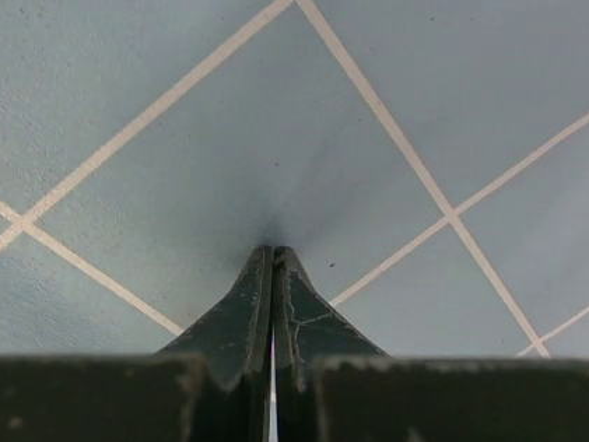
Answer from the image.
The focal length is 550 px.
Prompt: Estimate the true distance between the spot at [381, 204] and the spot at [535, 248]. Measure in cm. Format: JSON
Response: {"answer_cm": 6.4}

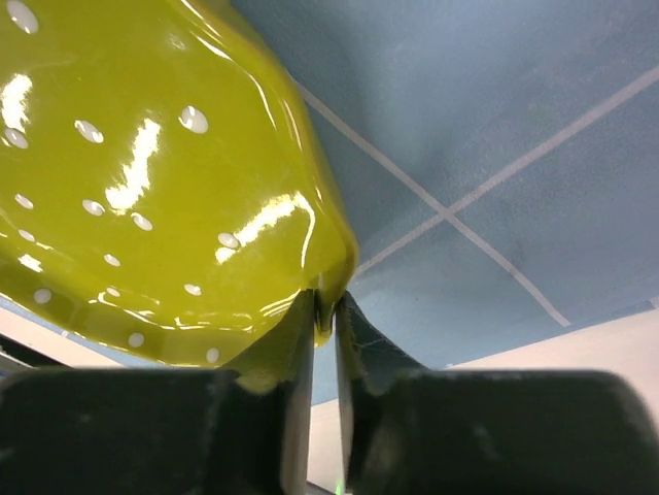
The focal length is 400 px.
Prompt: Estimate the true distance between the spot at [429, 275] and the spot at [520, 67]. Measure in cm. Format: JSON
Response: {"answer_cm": 7.5}

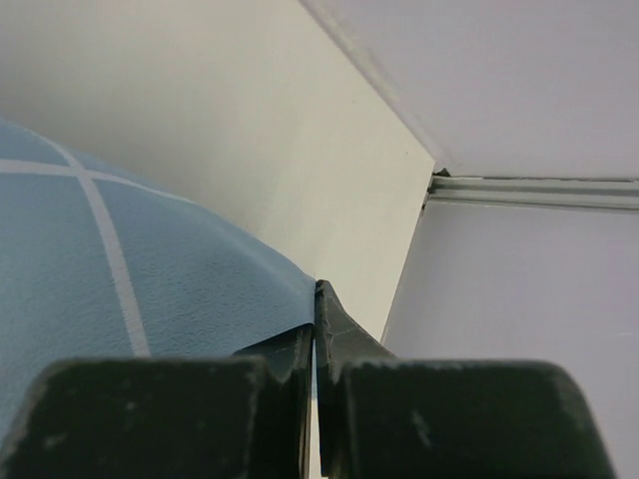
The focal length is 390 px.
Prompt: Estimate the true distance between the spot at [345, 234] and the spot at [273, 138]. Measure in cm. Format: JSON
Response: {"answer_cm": 14.7}

